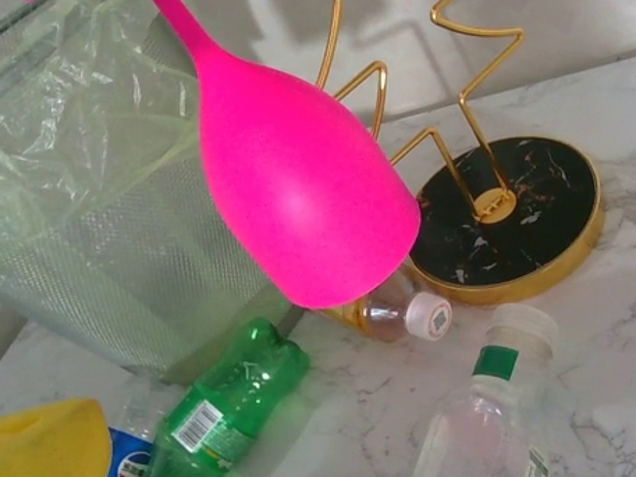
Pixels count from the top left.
To aim the arm at the white cap at (486,438), jog it 6.3 cm to the right and 17.7 cm down.
Horizontally, the green bottle at (215,419) is offset from the gripper to the left.
Distance from the fingertips to the brown bottle at (395,312): 28.3 cm.
